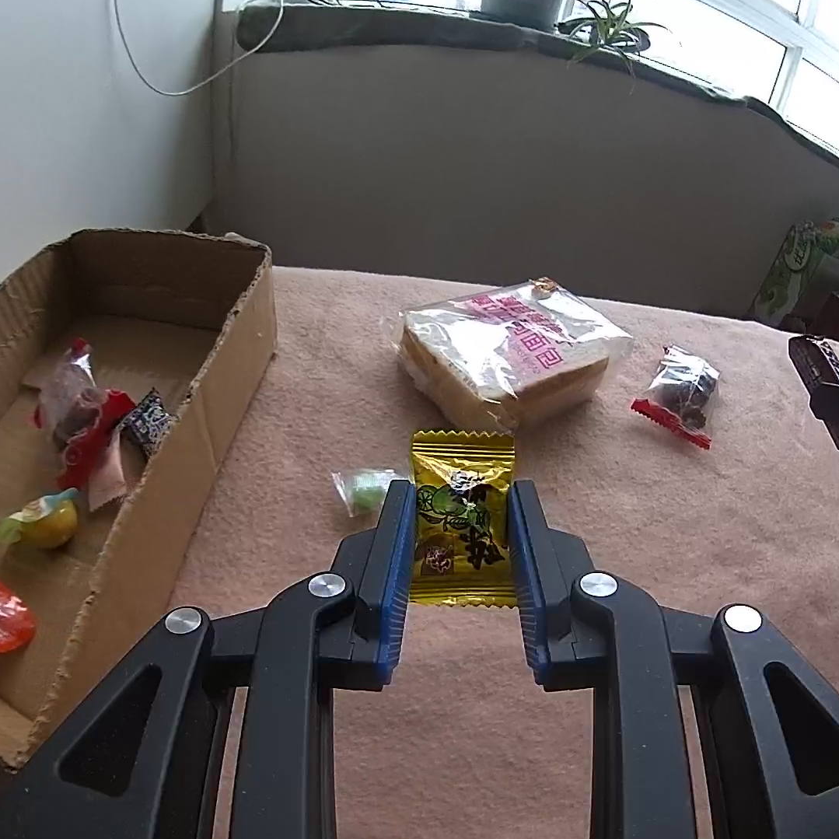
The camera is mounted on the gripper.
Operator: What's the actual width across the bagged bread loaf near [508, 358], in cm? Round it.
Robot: 12 cm.
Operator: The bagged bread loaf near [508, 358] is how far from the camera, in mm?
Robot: 239 mm.
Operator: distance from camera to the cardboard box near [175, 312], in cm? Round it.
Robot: 26 cm.
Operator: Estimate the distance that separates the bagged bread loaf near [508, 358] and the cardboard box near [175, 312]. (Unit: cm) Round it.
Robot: 20 cm.
